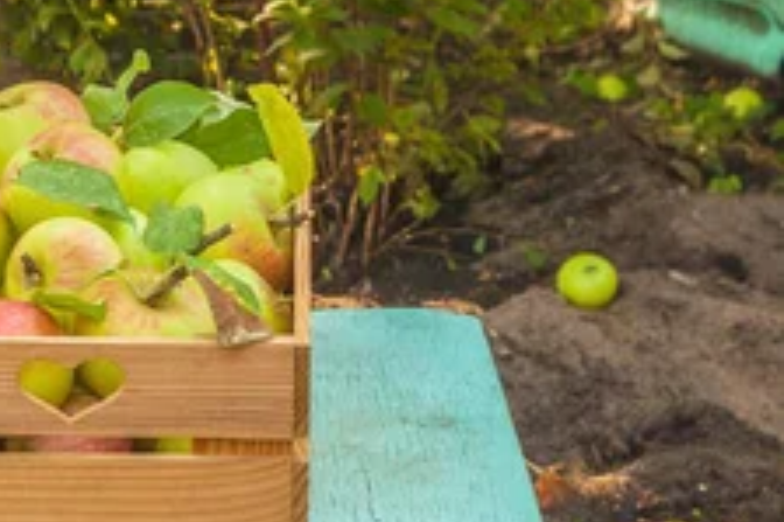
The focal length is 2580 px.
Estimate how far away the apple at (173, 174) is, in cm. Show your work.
Endpoints: (118, 173), (214, 173)
Real span ≈ 8.3 cm
Apparent span = 214 − 118 = 96 px
Distance from the camera = focal length × real span ÷ apparent span = 2580 × 8.3 ÷ 96 = 223.1 cm
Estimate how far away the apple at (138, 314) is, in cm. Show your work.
Endpoints: (88, 332), (214, 337)
Real span ≈ 10.2 cm
Apparent span = √((214 − 88)² + (337 − 332)²) = 126 px
Distance from the camera = focal length × real span ÷ apparent span = 2580 × 10.2 ÷ 126 = 208.9 cm
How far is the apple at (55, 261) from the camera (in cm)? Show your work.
Endpoints: (7, 259), (122, 259)
Real span ≈ 9.4 cm
Apparent span = 122 − 7 = 115 px
Distance from the camera = focal length × real span ÷ apparent span = 2580 × 9.4 ÷ 115 = 210.9 cm
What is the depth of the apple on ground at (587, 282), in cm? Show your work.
Endpoints: (554, 282), (621, 282)
Real span ≈ 11.7 cm
Apparent span = 621 − 554 = 67 px
Distance from the camera = focal length × real span ÷ apparent span = 2580 × 11.7 ÷ 67 = 450.5 cm
